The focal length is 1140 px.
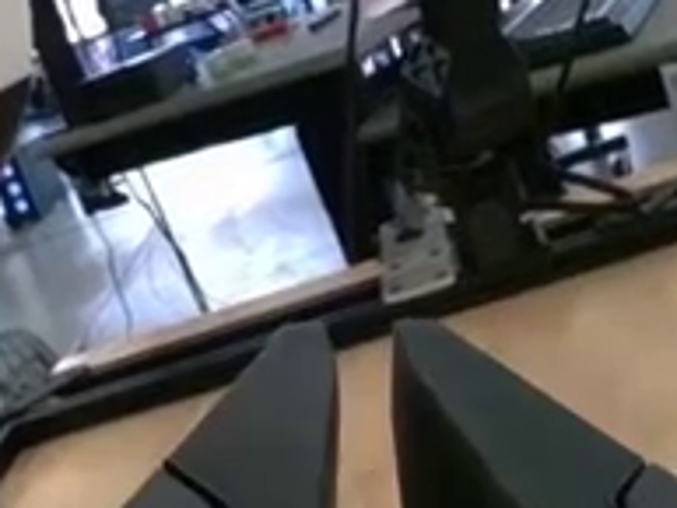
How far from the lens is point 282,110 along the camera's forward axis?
124.6 cm

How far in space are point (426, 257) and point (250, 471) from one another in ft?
2.522

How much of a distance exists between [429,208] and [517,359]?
0.275m

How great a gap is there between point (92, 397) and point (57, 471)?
0.077 metres

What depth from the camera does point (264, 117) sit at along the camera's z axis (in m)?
1.252

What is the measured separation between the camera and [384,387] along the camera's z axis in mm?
703

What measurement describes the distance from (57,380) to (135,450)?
16.4cm

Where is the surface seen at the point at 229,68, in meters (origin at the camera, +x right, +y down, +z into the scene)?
(-0.134, -0.226, 1.358)

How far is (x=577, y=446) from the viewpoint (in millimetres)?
81

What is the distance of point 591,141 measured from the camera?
1068 millimetres

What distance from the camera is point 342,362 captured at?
762 millimetres

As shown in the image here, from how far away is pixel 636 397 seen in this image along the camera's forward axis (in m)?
0.592

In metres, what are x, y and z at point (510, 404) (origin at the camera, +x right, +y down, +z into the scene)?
(0.013, 0.011, 0.088)

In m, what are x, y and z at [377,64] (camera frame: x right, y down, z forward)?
(0.037, -0.195, 1.161)

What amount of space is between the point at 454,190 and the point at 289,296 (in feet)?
0.586

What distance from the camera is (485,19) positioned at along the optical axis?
0.692 metres

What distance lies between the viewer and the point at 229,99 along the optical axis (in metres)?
1.252
